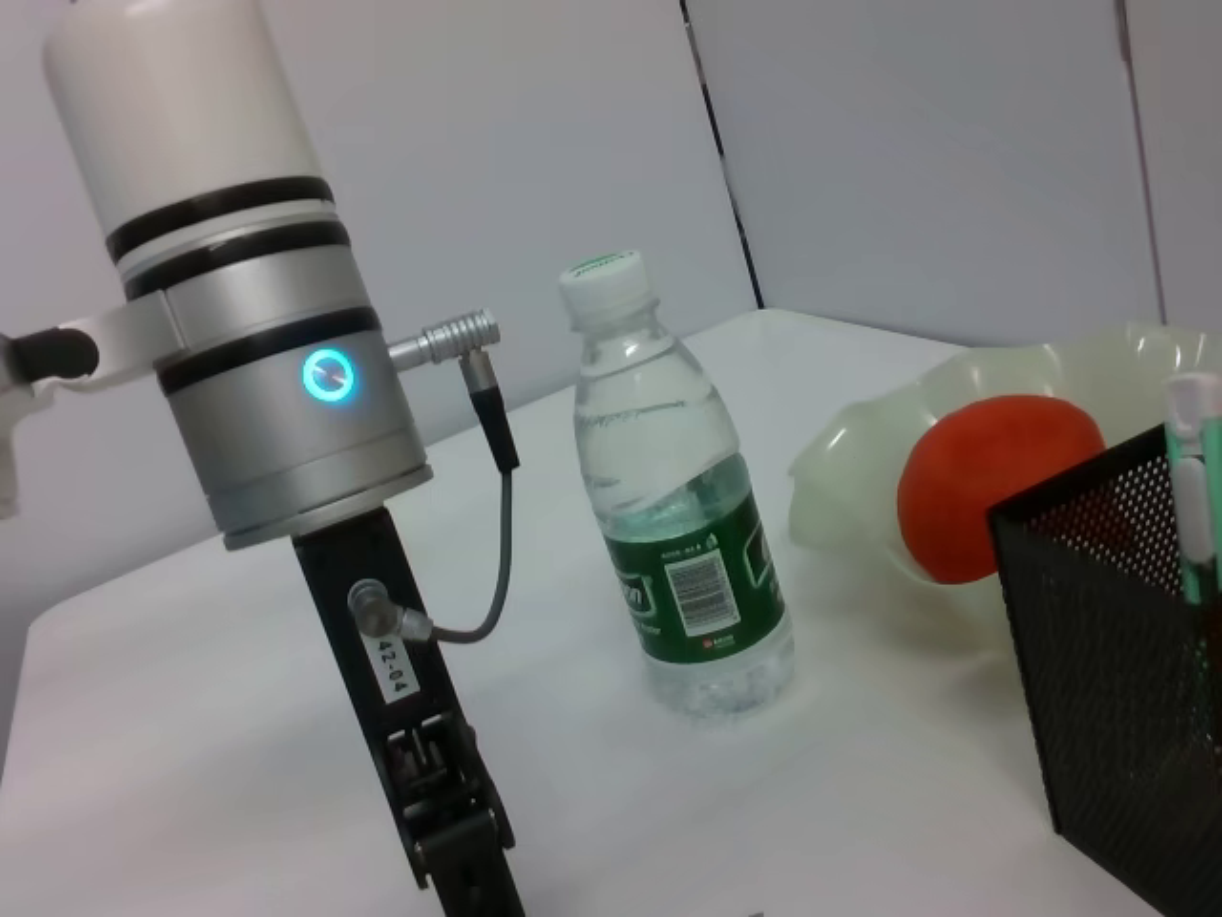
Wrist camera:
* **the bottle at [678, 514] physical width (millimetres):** 57
